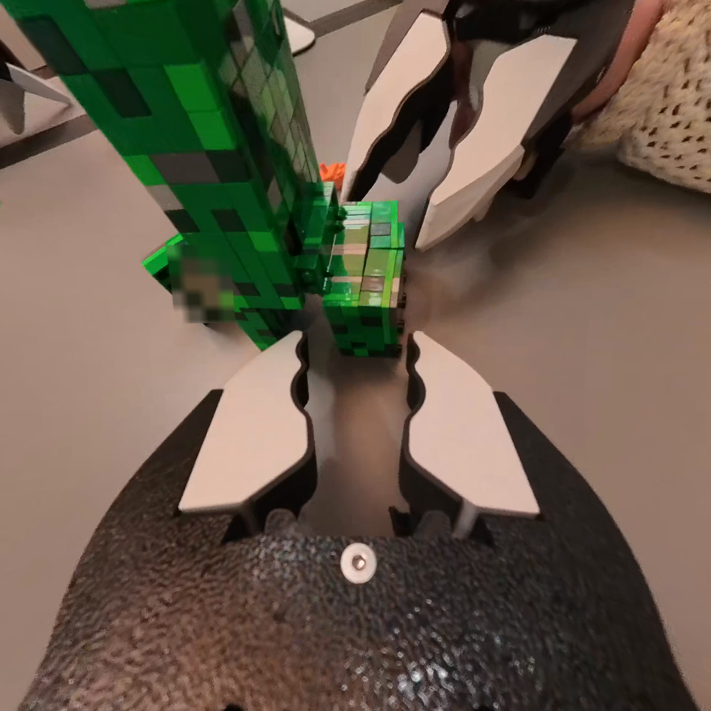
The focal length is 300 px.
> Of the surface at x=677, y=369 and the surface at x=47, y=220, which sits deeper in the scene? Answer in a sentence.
The surface at x=47, y=220 lies farther out.
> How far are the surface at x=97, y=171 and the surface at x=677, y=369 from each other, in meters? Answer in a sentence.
I get 0.464 m.
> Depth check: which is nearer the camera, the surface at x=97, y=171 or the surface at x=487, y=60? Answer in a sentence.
That's the surface at x=487, y=60.
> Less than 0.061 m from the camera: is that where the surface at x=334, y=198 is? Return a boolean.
false
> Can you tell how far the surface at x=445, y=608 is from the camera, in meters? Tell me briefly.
Close to 0.045 m.
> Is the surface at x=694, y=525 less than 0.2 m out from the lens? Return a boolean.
true
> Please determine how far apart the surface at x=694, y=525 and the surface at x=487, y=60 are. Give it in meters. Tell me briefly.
Just about 0.227 m.
